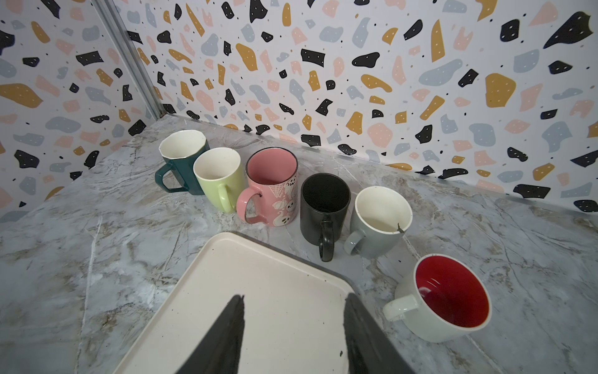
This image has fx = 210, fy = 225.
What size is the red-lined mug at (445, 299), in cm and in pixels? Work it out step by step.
Physical size ≈ 10.8 cm
Edges: (421, 338), (467, 266)
Apparent size = sqrt((467 - 421)^2 + (338 - 266)^2) = 85 px
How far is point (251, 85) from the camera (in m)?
0.540
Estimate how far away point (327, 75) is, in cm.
45.8
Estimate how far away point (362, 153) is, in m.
0.553
